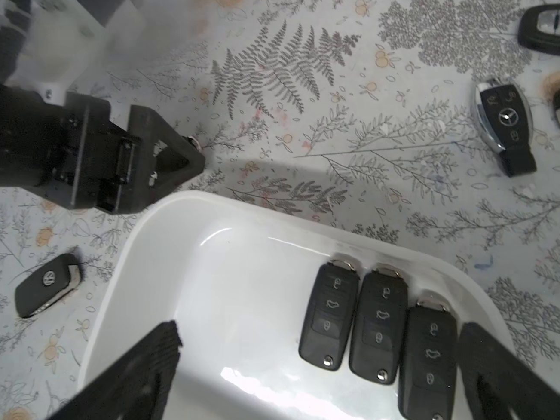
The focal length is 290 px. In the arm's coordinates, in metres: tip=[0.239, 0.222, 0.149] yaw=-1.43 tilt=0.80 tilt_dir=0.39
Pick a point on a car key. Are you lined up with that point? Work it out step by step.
Car key: at (383, 298)
Where the gripper would land, going straight down: (359, 303)
Offset right in the image ≈ 0.018 m
Offset up in the image ≈ 0.004 m
Image right, in the arm's axes = (cos(yaw), sin(yaw)) = (cos(-1.43), sin(-1.43)) = (0.140, -0.990)
Image up, in the arm's axes = (-sin(yaw), cos(yaw)) = (0.990, 0.140)
Move = offset right · image right + offset up · image up = 0.018 · (0.140, -0.990) + 0.004 · (0.990, 0.140) = (0.006, -0.017) m
Goal = tip + move = (0.239, 0.222) + (0.006, -0.017) = (0.245, 0.205) m
Distance to move = √(0.006² + (-0.017)²) = 0.018 m
Lined up (within 0.02 m)? 0.018 < 0.02, so yes
